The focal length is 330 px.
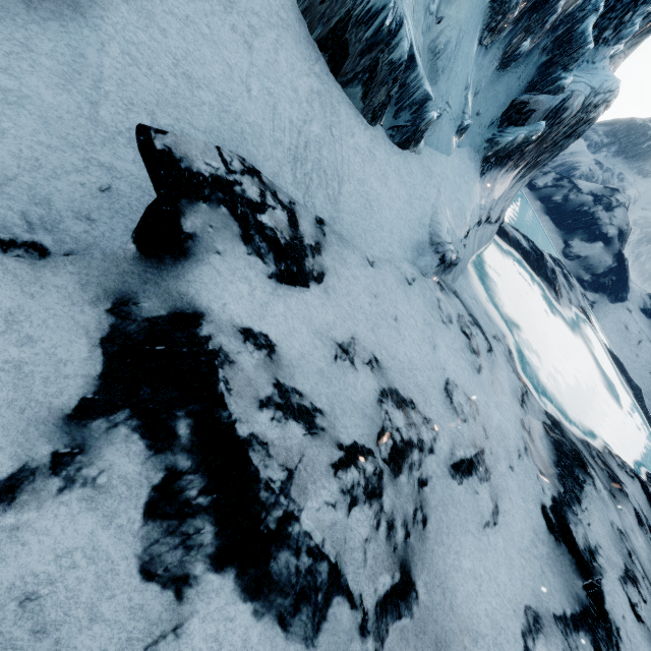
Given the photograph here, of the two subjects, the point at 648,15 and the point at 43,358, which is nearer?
the point at 43,358

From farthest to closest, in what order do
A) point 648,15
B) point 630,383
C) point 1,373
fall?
point 630,383, point 648,15, point 1,373

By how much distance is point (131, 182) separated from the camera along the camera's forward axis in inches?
134

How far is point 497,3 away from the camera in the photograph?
8.00 metres

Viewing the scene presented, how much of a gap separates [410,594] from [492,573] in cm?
228

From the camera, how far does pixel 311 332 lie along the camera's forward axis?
434 centimetres

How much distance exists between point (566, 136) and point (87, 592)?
17.0 metres

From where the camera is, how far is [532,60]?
962 centimetres

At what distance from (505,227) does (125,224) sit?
1962 centimetres

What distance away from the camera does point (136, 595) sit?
2.22 meters

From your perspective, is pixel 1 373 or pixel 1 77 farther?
pixel 1 77

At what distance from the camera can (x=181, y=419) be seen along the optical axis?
2795 millimetres

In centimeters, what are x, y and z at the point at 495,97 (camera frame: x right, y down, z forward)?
(519, -696, 991)

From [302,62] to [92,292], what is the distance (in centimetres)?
510

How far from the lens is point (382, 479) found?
3.95 meters

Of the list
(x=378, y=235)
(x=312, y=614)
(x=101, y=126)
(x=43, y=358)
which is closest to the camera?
(x=43, y=358)

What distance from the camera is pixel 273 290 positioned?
4.16 m

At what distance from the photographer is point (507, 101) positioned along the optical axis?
1012 cm

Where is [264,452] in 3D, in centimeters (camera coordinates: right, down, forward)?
(-56, 117, 302)

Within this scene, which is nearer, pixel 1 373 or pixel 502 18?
pixel 1 373

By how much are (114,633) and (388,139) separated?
8.40 meters

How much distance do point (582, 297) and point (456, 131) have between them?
994 inches

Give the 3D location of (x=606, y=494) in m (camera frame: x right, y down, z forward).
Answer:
(7.67, 4.62, 8.88)
